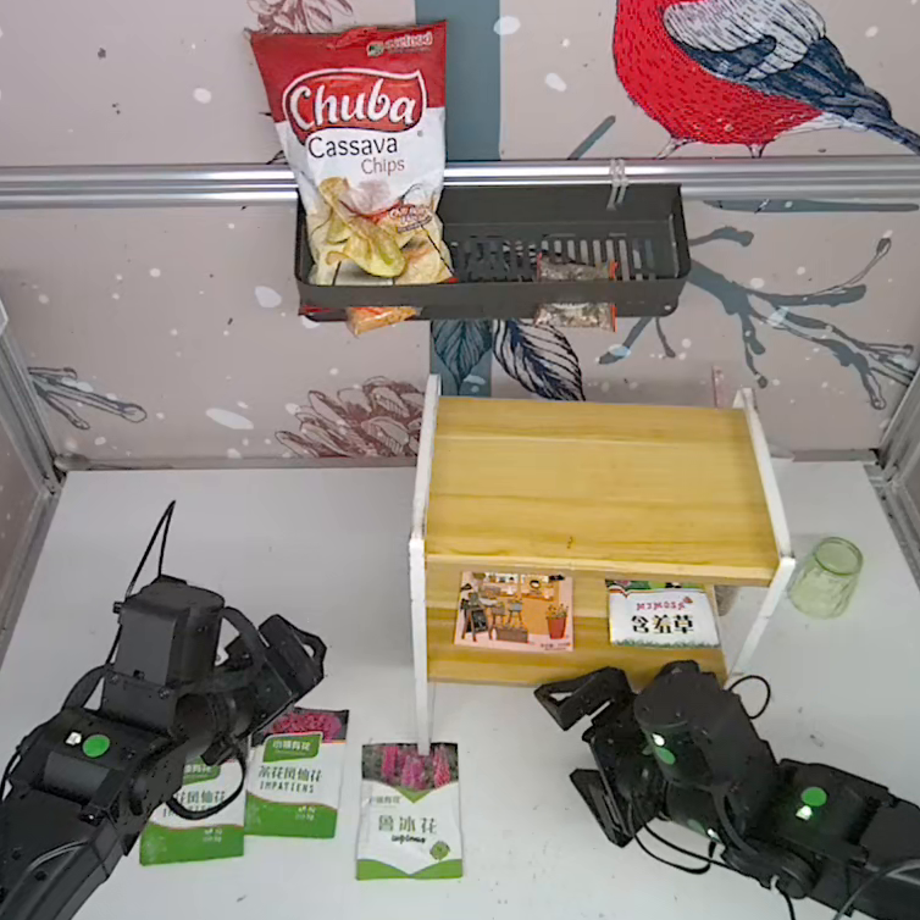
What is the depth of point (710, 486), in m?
0.757
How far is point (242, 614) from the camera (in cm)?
60.2
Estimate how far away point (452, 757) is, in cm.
94.6
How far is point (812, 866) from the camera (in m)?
0.558
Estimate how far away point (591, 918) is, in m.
0.849
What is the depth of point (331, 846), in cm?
88.8
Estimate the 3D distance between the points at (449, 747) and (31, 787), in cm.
51.7
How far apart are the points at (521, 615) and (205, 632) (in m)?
0.368
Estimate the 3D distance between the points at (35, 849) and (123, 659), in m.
0.131
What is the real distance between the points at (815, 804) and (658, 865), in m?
0.149
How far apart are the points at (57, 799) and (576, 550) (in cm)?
41.1
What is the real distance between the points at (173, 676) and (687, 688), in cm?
34.8
